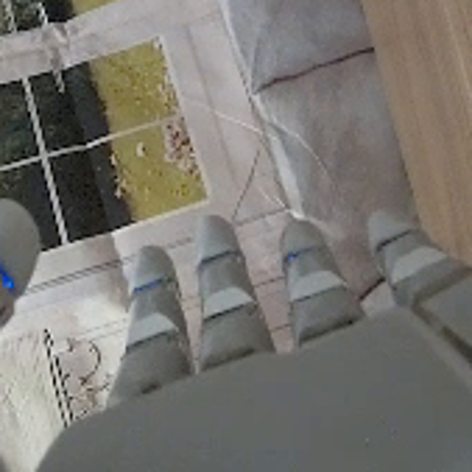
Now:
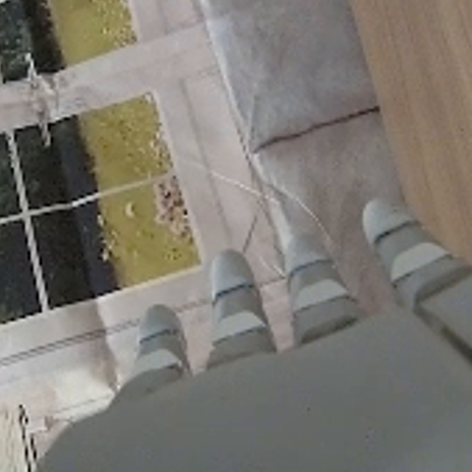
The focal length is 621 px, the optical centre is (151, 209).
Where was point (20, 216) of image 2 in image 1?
[39, 158]
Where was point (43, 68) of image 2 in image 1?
[54, 17]
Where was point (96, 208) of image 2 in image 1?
[109, 148]
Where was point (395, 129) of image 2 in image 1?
[388, 70]
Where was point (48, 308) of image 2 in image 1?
[68, 241]
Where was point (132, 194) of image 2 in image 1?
[142, 135]
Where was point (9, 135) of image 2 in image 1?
[25, 82]
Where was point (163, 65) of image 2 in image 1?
[169, 11]
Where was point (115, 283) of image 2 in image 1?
[130, 217]
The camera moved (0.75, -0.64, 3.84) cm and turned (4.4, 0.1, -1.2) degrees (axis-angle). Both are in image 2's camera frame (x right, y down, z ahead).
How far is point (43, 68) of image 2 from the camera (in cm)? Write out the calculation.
Match in image 1: (54, 17)
Lens distortion: small, but non-square pixels can throw off triangulation
Depth ≈ 53.4 cm
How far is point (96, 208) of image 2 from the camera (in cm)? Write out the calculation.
Match in image 1: (109, 148)
Lens distortion: small, but non-square pixels can throw off triangulation
Depth ≈ 49.6 cm
